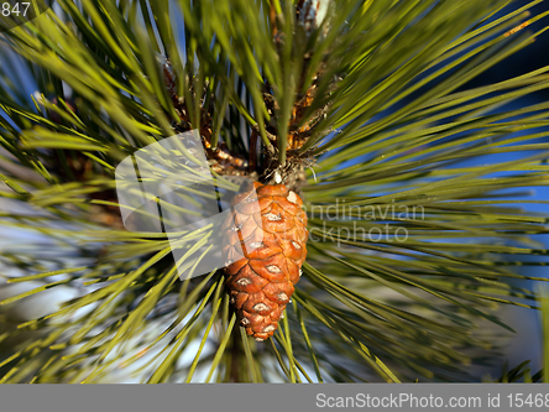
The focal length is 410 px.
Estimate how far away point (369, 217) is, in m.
0.17
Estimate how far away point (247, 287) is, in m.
0.15
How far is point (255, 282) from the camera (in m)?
0.15
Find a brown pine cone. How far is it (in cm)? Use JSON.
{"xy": [263, 255], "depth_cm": 15.1}
